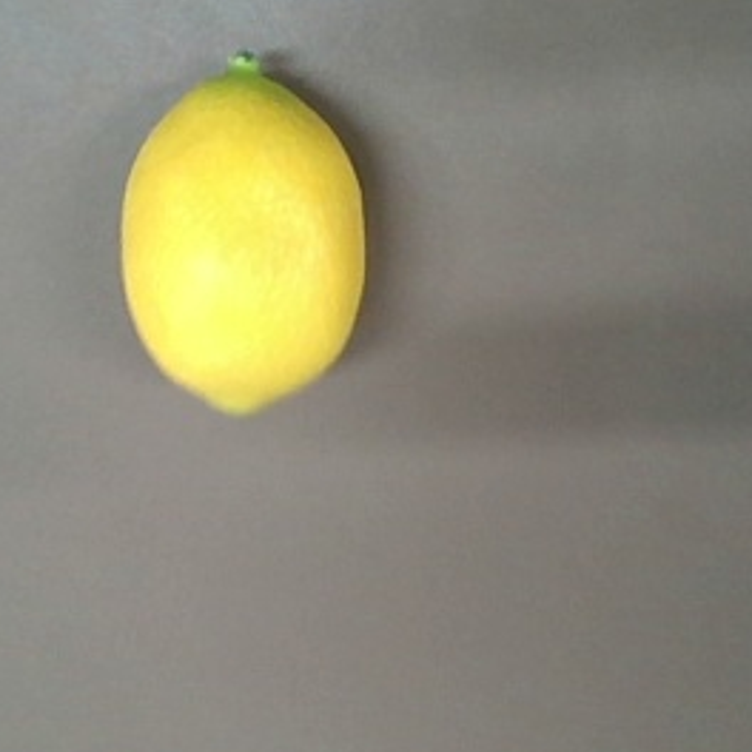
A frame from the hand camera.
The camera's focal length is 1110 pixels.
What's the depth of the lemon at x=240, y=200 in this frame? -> 281mm
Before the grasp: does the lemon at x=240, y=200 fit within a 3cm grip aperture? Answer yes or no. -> No
